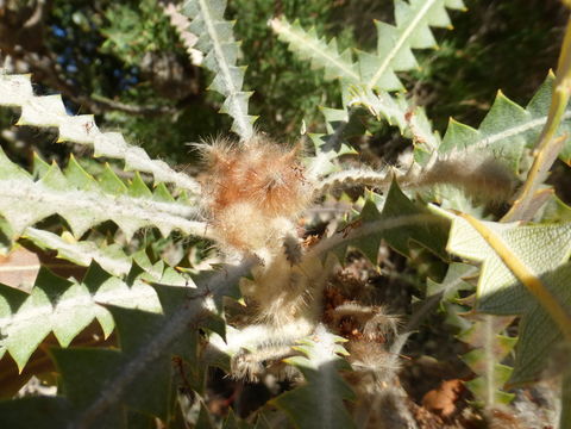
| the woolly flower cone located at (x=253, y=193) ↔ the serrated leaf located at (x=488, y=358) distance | 13.7 cm |
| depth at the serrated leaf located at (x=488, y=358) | 38.0 cm |
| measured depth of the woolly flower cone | 37.6 cm |
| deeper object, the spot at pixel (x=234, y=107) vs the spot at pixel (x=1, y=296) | the spot at pixel (x=234, y=107) |
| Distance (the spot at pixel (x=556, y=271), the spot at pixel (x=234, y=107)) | 20.0 cm |
